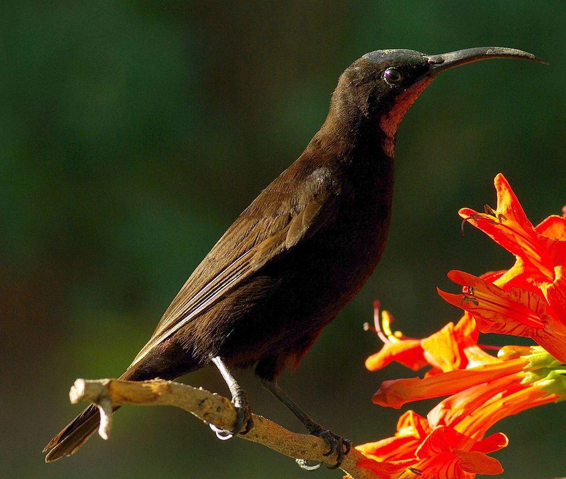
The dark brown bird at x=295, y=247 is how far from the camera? About 236 millimeters
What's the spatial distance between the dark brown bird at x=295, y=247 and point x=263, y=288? About 11 millimeters
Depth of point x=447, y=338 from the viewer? About 222 millimeters
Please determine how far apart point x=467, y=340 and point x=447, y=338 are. About 4 millimeters
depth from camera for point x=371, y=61 About 250 millimeters
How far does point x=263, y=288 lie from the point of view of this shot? About 238 millimeters
